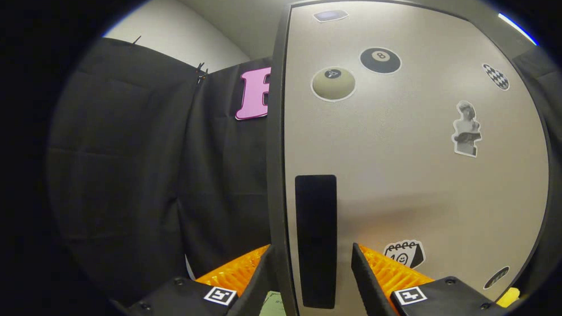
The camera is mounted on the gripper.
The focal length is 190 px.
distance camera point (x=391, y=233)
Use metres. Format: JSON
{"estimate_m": 0.110}
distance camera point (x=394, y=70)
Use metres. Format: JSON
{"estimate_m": 0.128}
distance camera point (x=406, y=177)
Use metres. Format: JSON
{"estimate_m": 0.114}
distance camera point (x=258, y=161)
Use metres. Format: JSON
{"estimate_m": 0.695}
